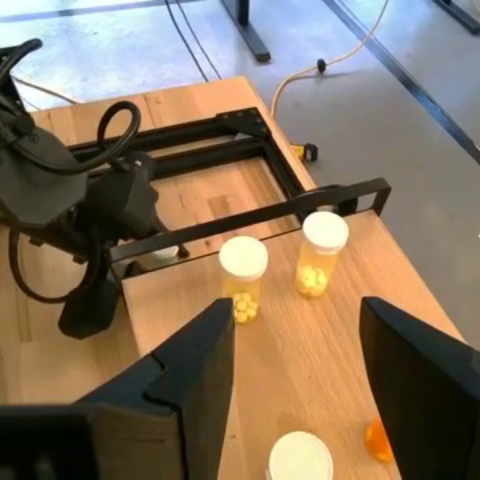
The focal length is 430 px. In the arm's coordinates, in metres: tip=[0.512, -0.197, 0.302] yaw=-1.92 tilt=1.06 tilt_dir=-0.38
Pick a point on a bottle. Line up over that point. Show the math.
Bottle: pixel (324, 226)
Going straight down, the gripper lands at: (265, 463)
Gap right in the image ~ 0.029 m
Gap up in the image ~ 0.110 m
Image right, in the arm's axes = (cos(yaw), sin(yaw)) = (cos(-1.92), sin(-1.92)) = (-0.342, -0.940)
Image up, in the arm's axes = (-sin(yaw), cos(yaw)) = (0.940, -0.342)
Move = gap right * image right + gap up * image up = 0.029 * (-0.342, -0.940) + 0.110 * (0.940, -0.342) = (0.093, -0.065) m
Target = tip + move = (0.512, -0.197) + (0.093, -0.065) = (0.605, -0.262) m
Length of the move = sqrt(0.093**2 + (-0.065)**2) = 0.113 m
Lined up to begin with (within 0.02 m)? 0.113 >= 0.02, so no
